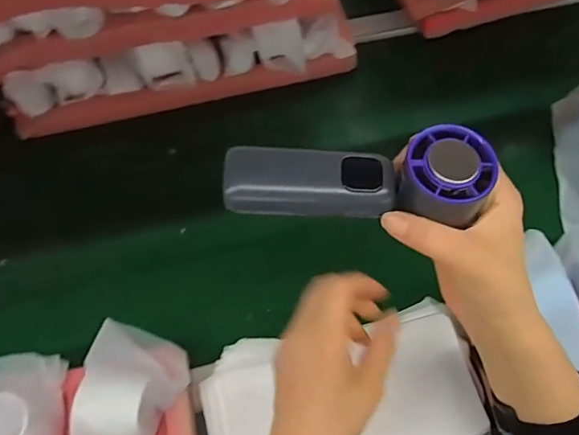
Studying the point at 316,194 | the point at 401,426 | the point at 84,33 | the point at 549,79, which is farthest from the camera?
the point at 549,79

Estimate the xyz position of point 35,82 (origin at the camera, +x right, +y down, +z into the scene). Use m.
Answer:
(-0.296, -0.156, 0.649)

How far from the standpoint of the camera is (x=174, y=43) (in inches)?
24.98

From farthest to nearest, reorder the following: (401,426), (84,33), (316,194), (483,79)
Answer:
(483,79) → (84,33) → (401,426) → (316,194)

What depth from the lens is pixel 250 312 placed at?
75.4 cm

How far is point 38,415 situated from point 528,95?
3.128 feet

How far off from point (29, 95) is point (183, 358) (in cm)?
39.3

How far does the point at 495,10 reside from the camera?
0.661m

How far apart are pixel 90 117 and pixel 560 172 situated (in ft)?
1.920

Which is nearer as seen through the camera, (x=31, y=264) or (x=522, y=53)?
(x=31, y=264)

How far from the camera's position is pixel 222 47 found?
639 mm

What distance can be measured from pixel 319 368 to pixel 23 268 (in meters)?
0.454

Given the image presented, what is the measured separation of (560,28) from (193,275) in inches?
29.29

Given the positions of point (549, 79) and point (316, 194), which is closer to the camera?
point (316, 194)

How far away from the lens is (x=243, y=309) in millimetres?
754

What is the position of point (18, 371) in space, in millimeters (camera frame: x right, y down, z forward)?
(-227, 134, 438)

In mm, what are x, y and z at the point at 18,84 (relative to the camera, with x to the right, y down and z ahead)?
(-310, -150, 639)

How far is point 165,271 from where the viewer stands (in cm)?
72.8

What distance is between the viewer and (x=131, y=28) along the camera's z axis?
0.634 metres

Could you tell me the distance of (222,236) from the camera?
765mm

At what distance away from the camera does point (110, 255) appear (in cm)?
69.1

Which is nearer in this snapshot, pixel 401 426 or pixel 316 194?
pixel 316 194

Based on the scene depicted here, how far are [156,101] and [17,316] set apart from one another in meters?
0.303
